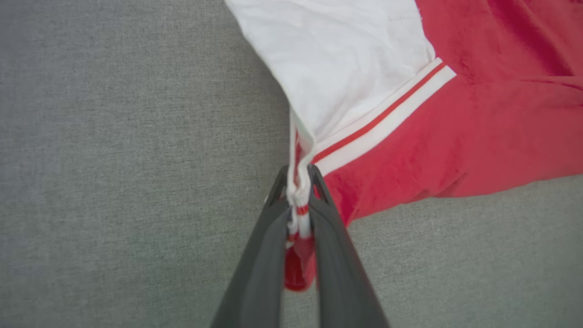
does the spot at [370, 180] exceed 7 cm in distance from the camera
Yes

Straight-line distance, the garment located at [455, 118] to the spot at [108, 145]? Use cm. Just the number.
22.5

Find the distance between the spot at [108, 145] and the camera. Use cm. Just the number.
12.5

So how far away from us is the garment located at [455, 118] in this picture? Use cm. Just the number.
15.6

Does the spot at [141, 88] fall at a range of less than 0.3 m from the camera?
Yes

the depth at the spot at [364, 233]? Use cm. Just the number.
14.4

